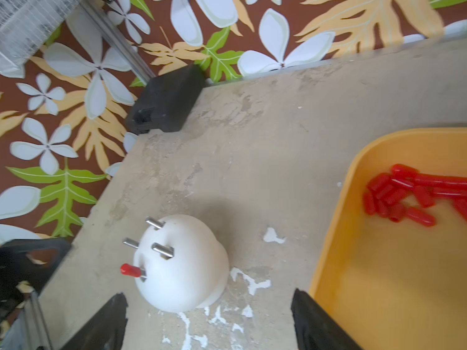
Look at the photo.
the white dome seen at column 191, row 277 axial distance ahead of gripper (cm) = 10.3
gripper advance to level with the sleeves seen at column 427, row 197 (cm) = 12.7
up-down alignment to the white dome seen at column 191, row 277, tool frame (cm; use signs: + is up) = -10.1
